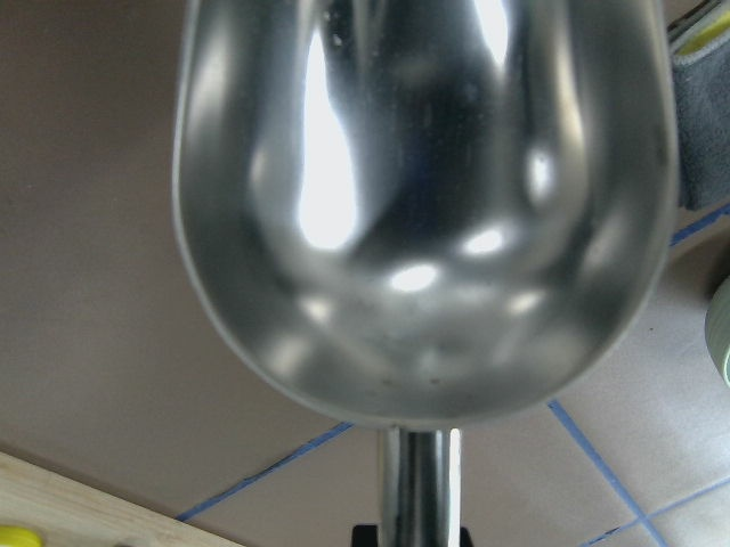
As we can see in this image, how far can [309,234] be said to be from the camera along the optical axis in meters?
0.140

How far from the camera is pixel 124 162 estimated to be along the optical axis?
27.9cm

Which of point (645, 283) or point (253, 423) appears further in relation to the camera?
point (253, 423)

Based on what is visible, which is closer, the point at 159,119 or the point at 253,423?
the point at 159,119

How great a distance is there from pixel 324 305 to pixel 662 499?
64.1 cm

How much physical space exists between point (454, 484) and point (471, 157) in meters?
0.085

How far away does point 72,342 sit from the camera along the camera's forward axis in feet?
1.131

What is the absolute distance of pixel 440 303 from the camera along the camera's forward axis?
13.1 cm

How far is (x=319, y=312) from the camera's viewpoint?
0.133 meters

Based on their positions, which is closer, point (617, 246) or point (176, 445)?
point (617, 246)

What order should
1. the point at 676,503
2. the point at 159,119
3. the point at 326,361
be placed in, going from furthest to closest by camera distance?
the point at 676,503 > the point at 159,119 > the point at 326,361

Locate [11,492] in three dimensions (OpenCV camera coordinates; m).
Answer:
(-0.271, 0.169, 0.401)

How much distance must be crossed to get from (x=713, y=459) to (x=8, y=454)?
0.673 meters

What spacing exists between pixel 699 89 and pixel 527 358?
24.1 cm

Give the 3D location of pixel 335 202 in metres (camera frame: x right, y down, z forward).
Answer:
(-0.008, -0.018, 0.140)

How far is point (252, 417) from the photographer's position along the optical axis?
41.5cm

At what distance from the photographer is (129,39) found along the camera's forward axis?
0.244m

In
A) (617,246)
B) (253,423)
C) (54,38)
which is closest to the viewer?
(617,246)

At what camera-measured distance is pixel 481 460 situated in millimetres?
501

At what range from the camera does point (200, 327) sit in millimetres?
353

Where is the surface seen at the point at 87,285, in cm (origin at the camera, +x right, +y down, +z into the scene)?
(-17.0, 0.8, 32.1)

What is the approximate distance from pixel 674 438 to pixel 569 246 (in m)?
0.490

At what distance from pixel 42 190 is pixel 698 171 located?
38.0 cm
